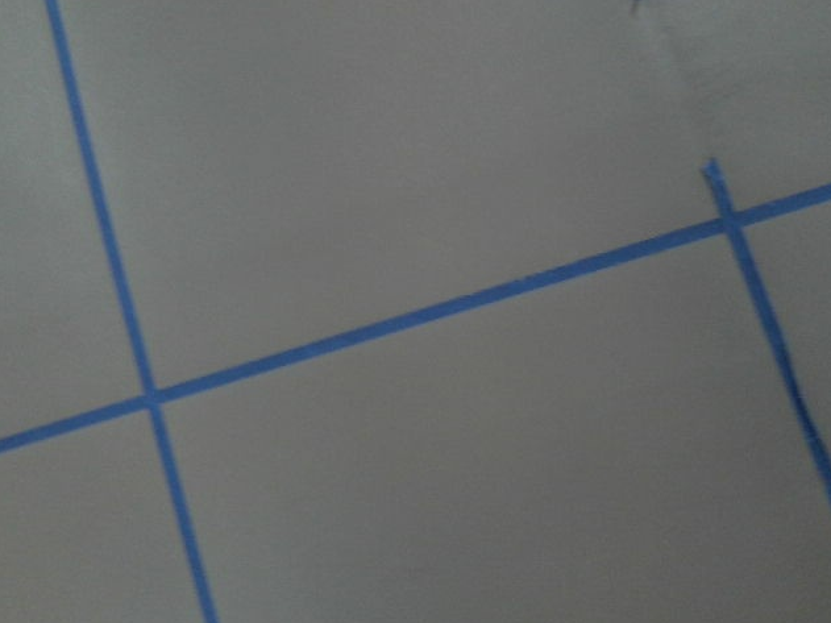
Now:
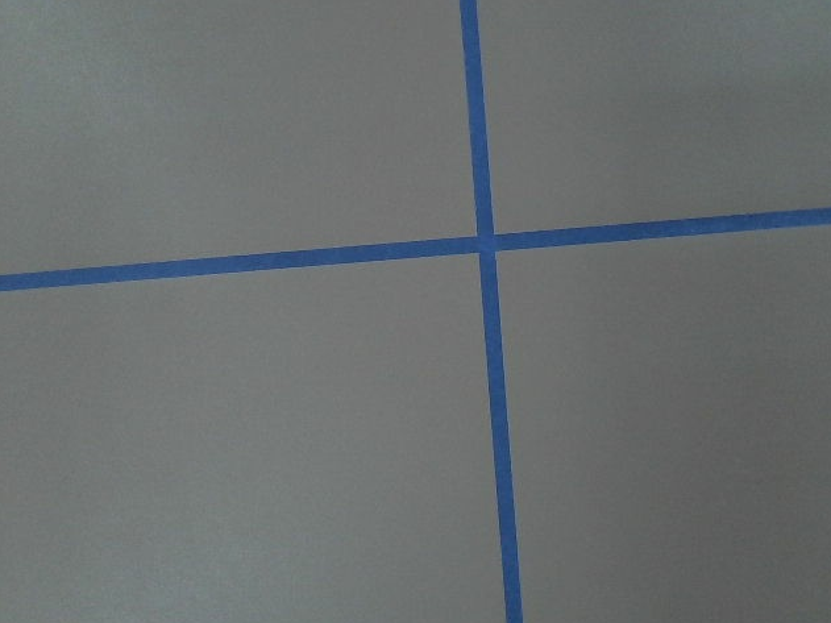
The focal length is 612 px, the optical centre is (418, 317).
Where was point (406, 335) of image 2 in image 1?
[105, 487]
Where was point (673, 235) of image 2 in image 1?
[300, 358]
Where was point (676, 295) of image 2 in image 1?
[313, 410]
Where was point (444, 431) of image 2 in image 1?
[149, 565]
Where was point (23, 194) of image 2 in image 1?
out of view
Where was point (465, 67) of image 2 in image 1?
[114, 258]
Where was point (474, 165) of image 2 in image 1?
[134, 334]
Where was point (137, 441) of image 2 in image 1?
out of view
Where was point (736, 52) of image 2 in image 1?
[320, 196]
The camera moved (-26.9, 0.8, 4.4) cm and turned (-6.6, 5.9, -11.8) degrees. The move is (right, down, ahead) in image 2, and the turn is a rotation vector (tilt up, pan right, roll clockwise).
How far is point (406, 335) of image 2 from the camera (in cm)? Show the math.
In image 1: (105, 487)
Lens distortion: small
With the camera's turn undone = (105, 487) rotated by (6.6, -5.9, 11.8) degrees = (5, 345)
Parallax in x = 5 - 406 = -401 px
Pixels from centre = 5 - 418 = -413 px
Depth = (focal length * move right - pixels from centre * move ahead) / parallax = (612 * (-26.9) - (-413) * 4.4) / (-401) = (-16462.8 - (-1817.2)) / (-401) = -14645.6 / (-401) = 36.5 cm
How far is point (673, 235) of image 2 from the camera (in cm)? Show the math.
In image 1: (300, 358)
Lens distortion: small
With the camera's turn undone = (300, 358) rotated by (6.6, -5.9, 11.8) degrees = (234, 256)
Parallax in x = 234 - 673 = -439 px
Pixels from centre = 234 - 418 = -184 px
Depth = (focal length * move right - pixels from centre * move ahead) / parallax = (612 * (-26.9) - (-184) * 4.4) / (-439) = (-16462.8 - (-809.6)) / (-439) = -15653.2 / (-439) = 35.7 cm
